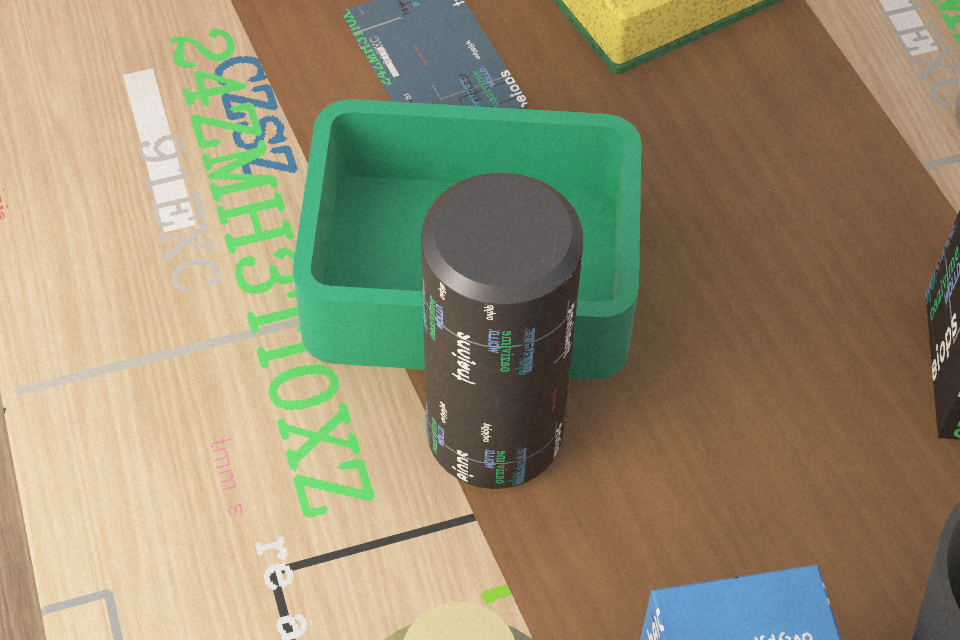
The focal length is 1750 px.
**Question:** In this image, which is closer: the card at pixel (x=432, y=53) or the can at pixel (x=498, y=326)?
**Answer:** the can

**Question:** Which one is more in the foreground, the tray at pixel (x=391, y=197) or the point at (x=466, y=315)?
**Answer:** the point at (x=466, y=315)

**Question:** I need the actual distance from the can at pixel (x=498, y=326) to the card at pixel (x=432, y=53), not the on-screen one.
**Answer:** 251 mm

**Question:** distance from the point at (x=512, y=158) to the tray at pixel (x=391, y=197)?
**Answer:** 54 mm

**Question:** Which is nearer in depth, the point at (x=512, y=158) or the point at (x=512, y=419)?
**Answer:** the point at (x=512, y=419)

**Question:** How far is the point at (x=397, y=614) from me, looking through this camera?
**Answer:** 637 mm

**Question:** Between the point at (x=512, y=419) and the point at (x=709, y=450), what's the distance?
**Answer:** 98 mm

**Question:** the camera and the point at (x=346, y=476) more than 2000 mm apart? Reply YES or NO.
**Answer:** NO

